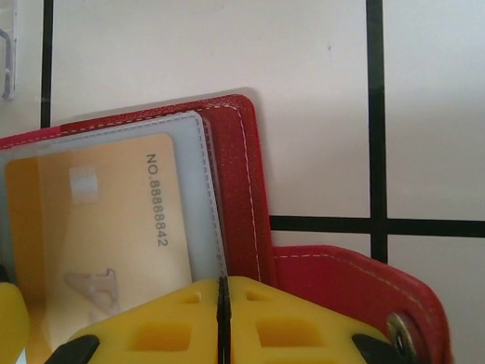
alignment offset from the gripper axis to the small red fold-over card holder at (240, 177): Right 0.4cm, up 2.5cm
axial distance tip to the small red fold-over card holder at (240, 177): 1.7cm
